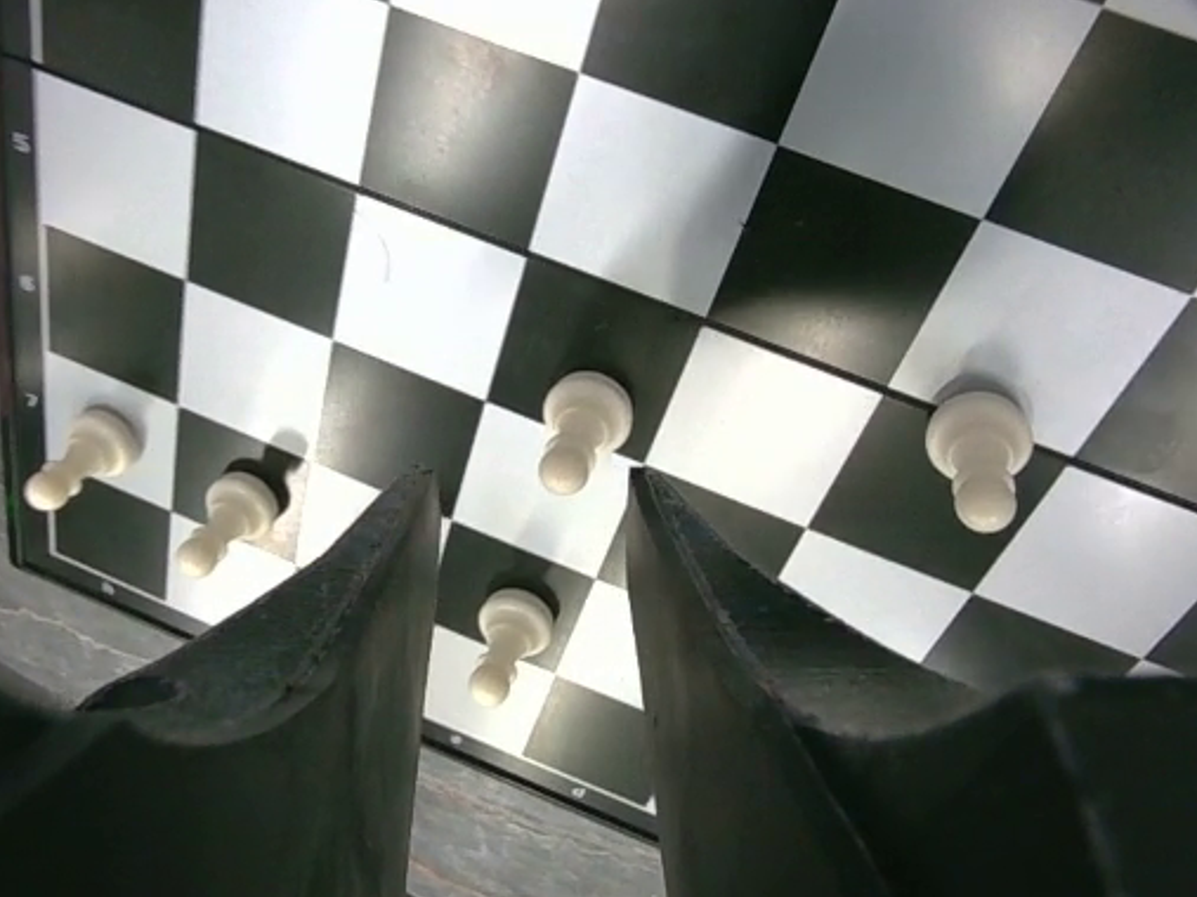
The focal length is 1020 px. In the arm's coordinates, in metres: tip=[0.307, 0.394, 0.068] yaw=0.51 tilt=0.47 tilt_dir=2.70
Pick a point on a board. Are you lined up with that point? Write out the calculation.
Board: pixel (501, 95)
Spot straight below the gripper: (583, 390)
Gap right in the picture ~ -0.014 m
Gap up in the picture ~ 0.049 m
Picture right, in the arm's axes = (cos(yaw), sin(yaw)) = (cos(0.51), sin(0.51)) = (0.873, 0.488)
Picture up, in the arm's axes = (-sin(yaw), cos(yaw)) = (-0.488, 0.873)
Move = gap right * picture right + gap up * picture up = -0.014 * (0.873, 0.488) + 0.049 * (-0.488, 0.873) = (-0.036, 0.036) m
Target = tip + move = (0.307, 0.394) + (-0.036, 0.036) = (0.271, 0.430) m
Distance to move = sqrt((-0.036)**2 + 0.036**2) = 0.051 m
Lined up (within 0.02 m)? 0.051 >= 0.02, so no
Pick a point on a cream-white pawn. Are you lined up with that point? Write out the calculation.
Cream-white pawn: pixel (976, 437)
Spot straight below the gripper: (583, 390)
Gap right in the picture ~ 0.064 m
Gap up in the picture ~ 0.003 m
Picture right, in the arm's axes = (cos(yaw), sin(yaw)) = (cos(0.51), sin(0.51)) = (0.873, 0.488)
Picture up, in the arm's axes = (-sin(yaw), cos(yaw)) = (-0.488, 0.873)
Move = gap right * picture right + gap up * picture up = 0.064 * (0.873, 0.488) + 0.003 * (-0.488, 0.873) = (0.054, 0.034) m
Target = tip + move = (0.307, 0.394) + (0.054, 0.034) = (0.361, 0.428) m
Distance to move = sqrt(0.054**2 + 0.034**2) = 0.064 m
Lined up (within 0.02 m)? 0.064 >= 0.02, so no
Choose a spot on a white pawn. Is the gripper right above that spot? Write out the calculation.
White pawn: pixel (107, 444)
Spot straight below the gripper: (583, 390)
Gap right in the picture ~ -0.105 m
Gap up in the picture ~ -0.030 m
Picture right, in the arm's axes = (cos(yaw), sin(yaw)) = (cos(0.51), sin(0.51)) = (0.873, 0.488)
Picture up, in the arm's axes = (-sin(yaw), cos(yaw)) = (-0.488, 0.873)
Move = gap right * picture right + gap up * picture up = -0.105 * (0.873, 0.488) + (-0.030) * (-0.488, 0.873) = (-0.077, -0.077) m
Target = tip + move = (0.307, 0.394) + (-0.077, -0.077) = (0.230, 0.317) m
Distance to move = sqrt((-0.077)**2 + (-0.077)**2) = 0.109 m
Lined up (within 0.02 m)? 0.109 >= 0.02, so no
